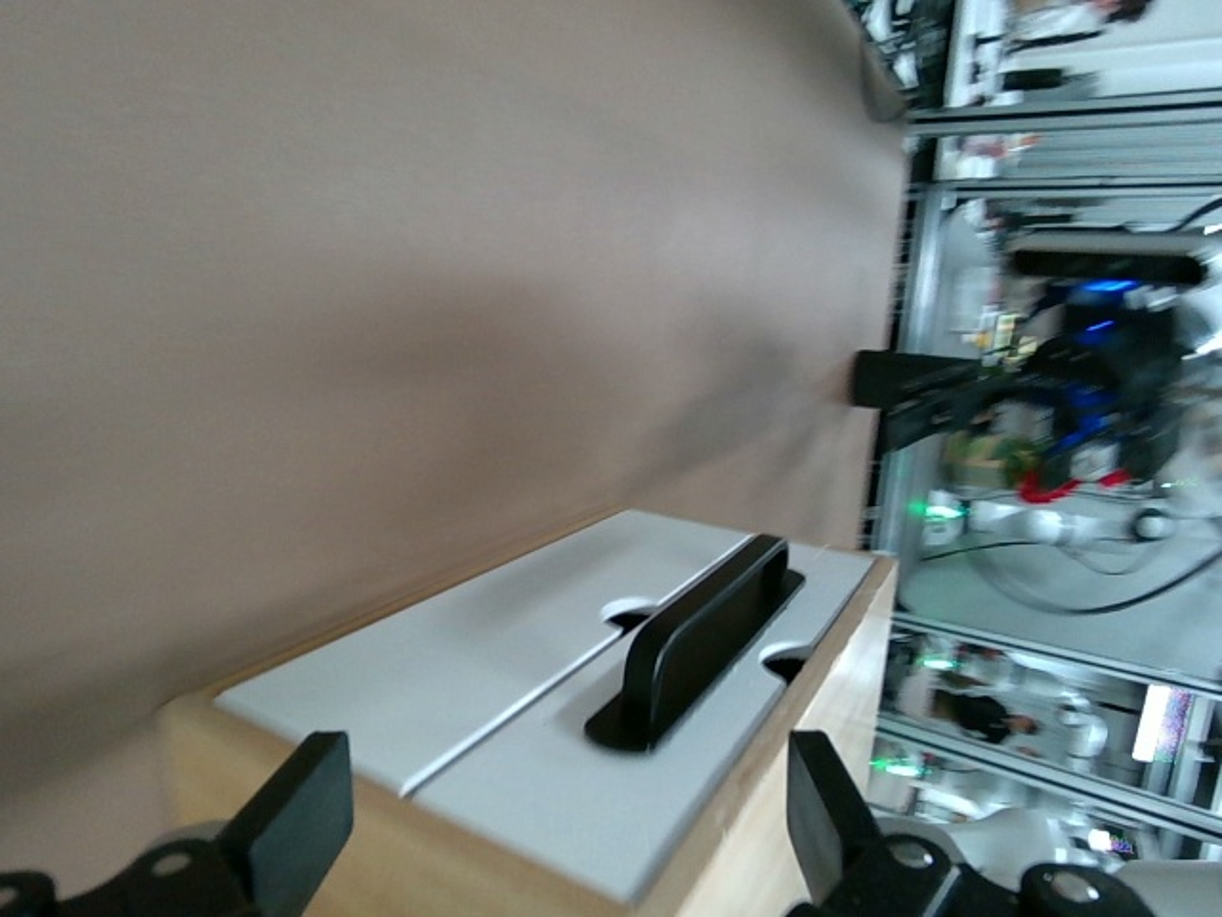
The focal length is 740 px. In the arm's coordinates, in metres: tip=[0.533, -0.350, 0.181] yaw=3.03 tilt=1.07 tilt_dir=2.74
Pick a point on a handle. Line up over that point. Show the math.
Handle: at (697, 640)
Where the gripper would land: (108, 561)
Gap right in the image ≈ 0.135 m
Gap up in the image ≈ -0.059 m
Image right, in the arm's axes = (cos(yaw), sin(yaw)) = (cos(3.03), sin(3.03)) = (-0.994, 0.111)
Image up, in the arm's axes = (-sin(yaw), cos(yaw)) = (-0.111, -0.994)
Move = gap right · image right + gap up · image up = 0.135 · (-0.994, 0.111) + (-0.059) · (-0.111, -0.994) = (-0.128, 0.074) m
Target = tip + move = (0.533, -0.350) + (-0.128, 0.074) = (0.405, -0.276) m
Distance to move = √((-0.128)² + 0.074²) = 0.148 m
Lined up to begin with (within 0.02 m)? 0.148 ≥ 0.02, so no
